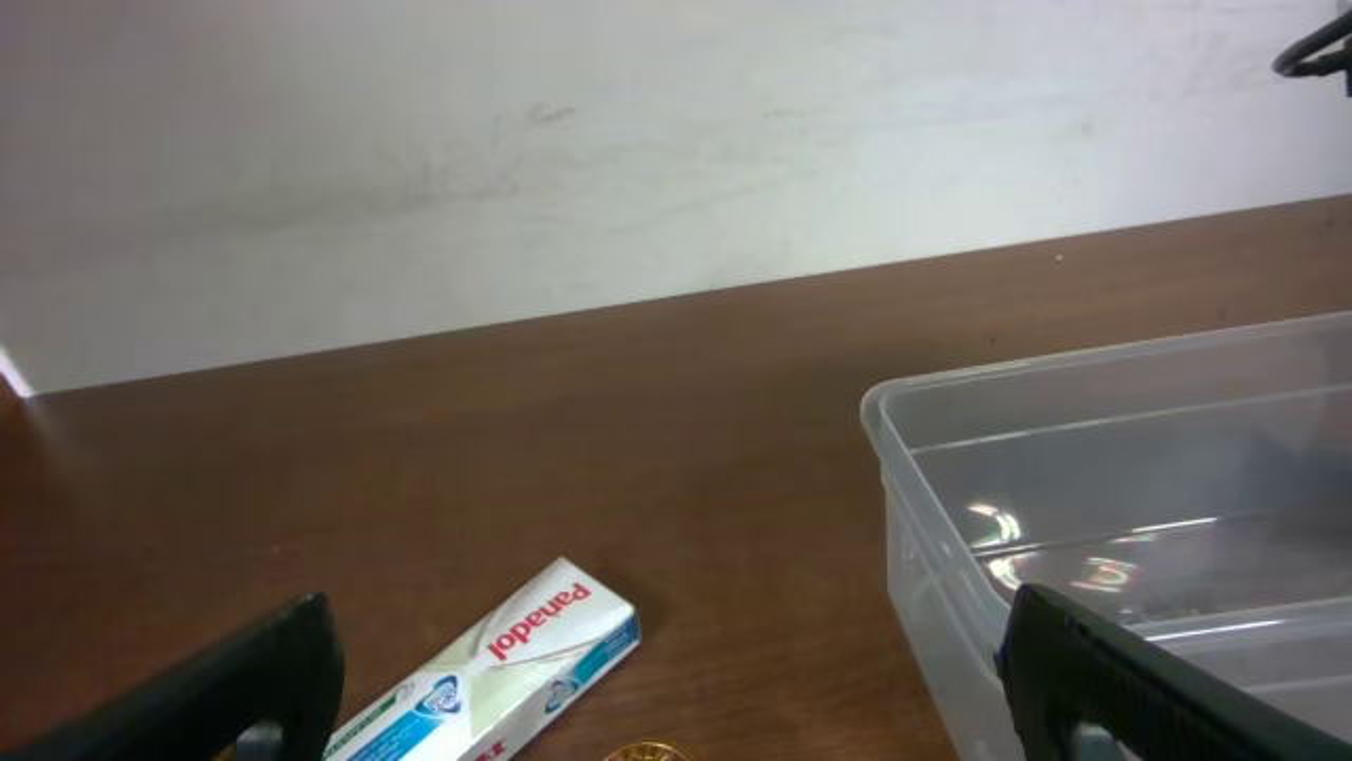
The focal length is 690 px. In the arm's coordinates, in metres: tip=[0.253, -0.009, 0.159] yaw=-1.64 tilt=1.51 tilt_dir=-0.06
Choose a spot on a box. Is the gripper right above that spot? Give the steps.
Box: pixel (499, 683)
Going straight down, the gripper lands: below the image
Error right in the image ~ -0.084 m
Error up in the image ~ 0.099 m
Image right, in the arm's axes = (cos(yaw), sin(yaw)) = (cos(-1.64), sin(-1.64)) = (-0.069, -0.998)
Image up, in the arm's axes = (-sin(yaw), cos(yaw)) = (0.998, -0.069)
Move = error right * image right + error up * image up = -0.084 * (-0.069, -0.998) + 0.099 * (0.998, -0.069) = (0.105, 0.077) m
Goal = tip + move = (0.253, -0.009) + (0.105, 0.077) = (0.358, 0.068) m
Distance to move = sqrt(0.105**2 + 0.077**2) = 0.130 m
Lined up (within 0.02 m)? 0.130 >= 0.02, so no
